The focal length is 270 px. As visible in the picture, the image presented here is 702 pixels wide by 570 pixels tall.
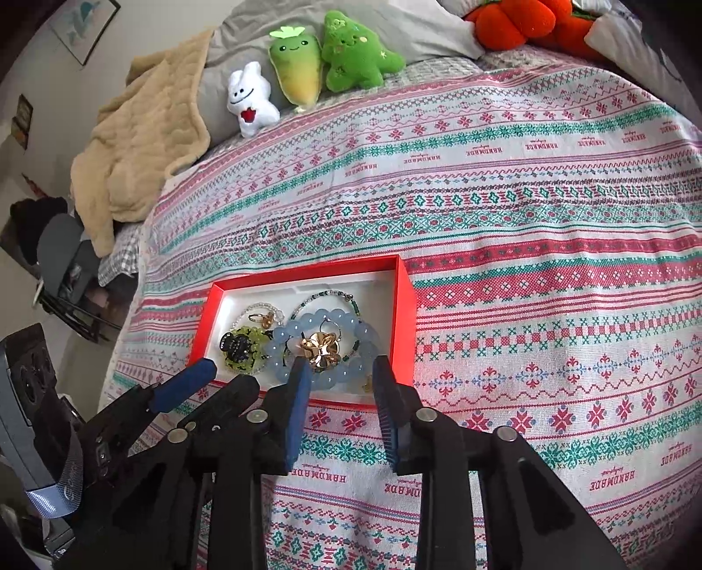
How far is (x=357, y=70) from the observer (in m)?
0.398

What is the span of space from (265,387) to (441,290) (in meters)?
0.154

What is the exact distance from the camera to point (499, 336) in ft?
0.536

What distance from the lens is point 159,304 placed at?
1.254 feet

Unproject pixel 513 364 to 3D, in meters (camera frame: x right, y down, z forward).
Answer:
(0.114, 0.046, 0.151)

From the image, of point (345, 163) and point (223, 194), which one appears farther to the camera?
point (223, 194)

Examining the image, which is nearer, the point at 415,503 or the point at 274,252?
the point at 415,503

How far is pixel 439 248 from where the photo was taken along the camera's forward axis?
0.688 feet

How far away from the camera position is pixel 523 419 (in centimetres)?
12.6

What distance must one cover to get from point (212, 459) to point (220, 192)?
18.49 inches

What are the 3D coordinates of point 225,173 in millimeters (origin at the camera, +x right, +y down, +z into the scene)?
(-218, -226, 428)

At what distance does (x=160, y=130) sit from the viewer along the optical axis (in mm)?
615

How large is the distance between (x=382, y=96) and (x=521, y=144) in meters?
0.211

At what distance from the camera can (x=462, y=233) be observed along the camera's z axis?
8.05 inches

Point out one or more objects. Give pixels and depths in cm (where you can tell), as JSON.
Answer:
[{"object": "beige blanket", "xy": [135, 145], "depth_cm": 63.2}, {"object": "blue bracelet", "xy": [342, 374]}]

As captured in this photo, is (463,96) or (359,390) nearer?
(359,390)

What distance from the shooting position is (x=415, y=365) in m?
0.187

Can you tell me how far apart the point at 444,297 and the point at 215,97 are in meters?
0.764
